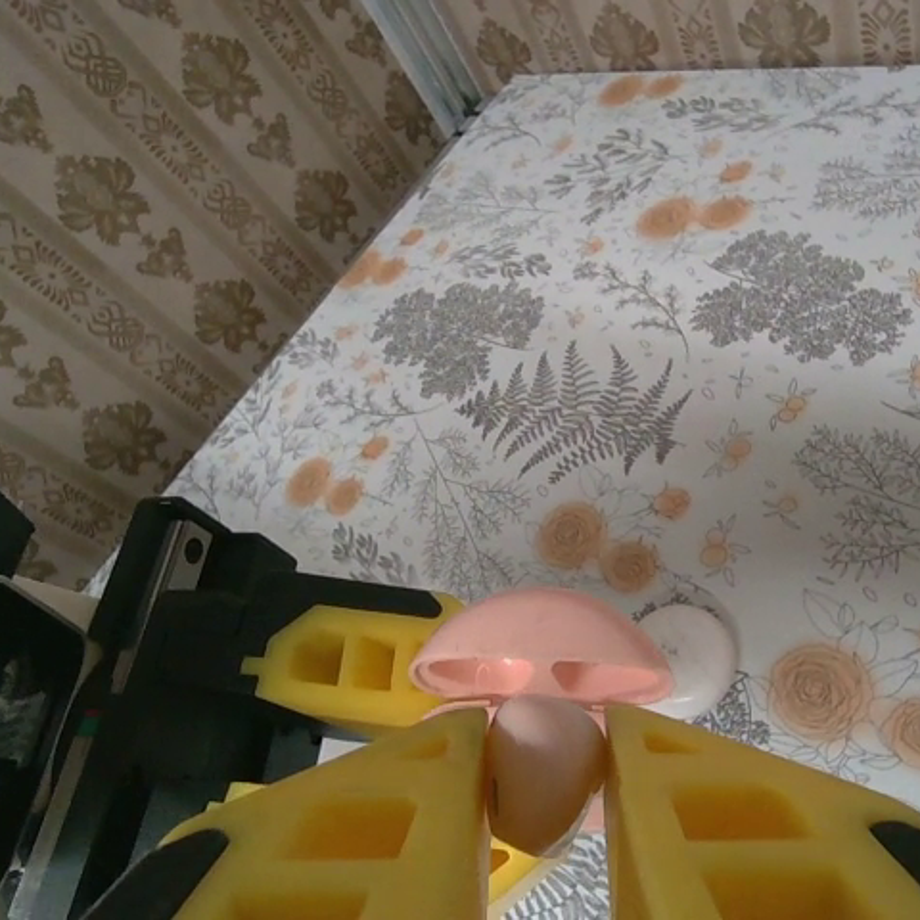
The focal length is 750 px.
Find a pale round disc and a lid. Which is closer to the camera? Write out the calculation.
Pale round disc: at (698, 646), depth ≈ 31.7 cm
Lid: at (533, 641), depth ≈ 12.8 cm
Depths: 12.8 < 31.7
Closer: lid
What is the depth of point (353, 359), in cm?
58.0
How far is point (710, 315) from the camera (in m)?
0.443
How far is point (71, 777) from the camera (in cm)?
13.7
